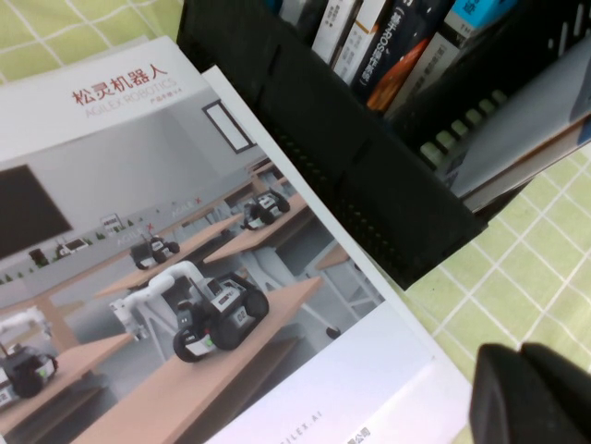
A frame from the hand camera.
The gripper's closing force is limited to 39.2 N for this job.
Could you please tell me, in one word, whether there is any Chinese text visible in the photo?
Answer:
Yes
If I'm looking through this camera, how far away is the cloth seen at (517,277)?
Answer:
43.0cm
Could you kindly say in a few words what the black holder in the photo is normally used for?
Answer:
Keeping books upright and organised
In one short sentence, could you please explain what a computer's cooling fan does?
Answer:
It moves air to carry heat away from the computer's components.
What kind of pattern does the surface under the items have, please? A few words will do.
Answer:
Light green with white grid lines
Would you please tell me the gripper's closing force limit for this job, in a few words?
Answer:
39.2 N
